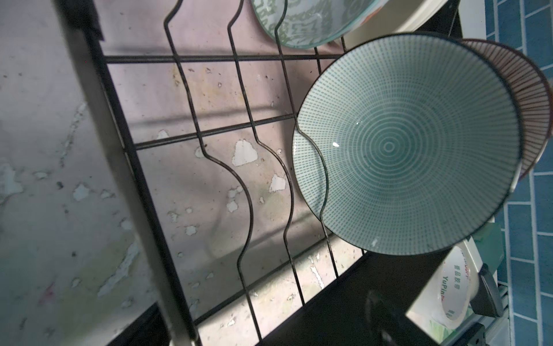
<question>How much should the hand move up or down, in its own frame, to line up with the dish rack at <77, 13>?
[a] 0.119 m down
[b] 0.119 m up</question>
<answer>b</answer>
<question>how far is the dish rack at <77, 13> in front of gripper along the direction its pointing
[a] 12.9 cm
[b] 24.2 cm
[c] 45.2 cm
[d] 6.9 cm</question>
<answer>d</answer>
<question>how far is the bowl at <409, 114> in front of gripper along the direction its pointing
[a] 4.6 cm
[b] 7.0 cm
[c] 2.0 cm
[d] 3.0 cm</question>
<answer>b</answer>
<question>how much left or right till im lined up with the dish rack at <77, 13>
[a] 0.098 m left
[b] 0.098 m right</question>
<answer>a</answer>
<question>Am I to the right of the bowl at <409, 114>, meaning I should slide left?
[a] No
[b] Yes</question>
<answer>a</answer>
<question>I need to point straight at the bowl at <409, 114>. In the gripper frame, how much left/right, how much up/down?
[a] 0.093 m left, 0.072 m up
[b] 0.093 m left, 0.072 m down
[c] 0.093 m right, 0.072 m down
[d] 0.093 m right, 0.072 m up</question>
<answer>d</answer>
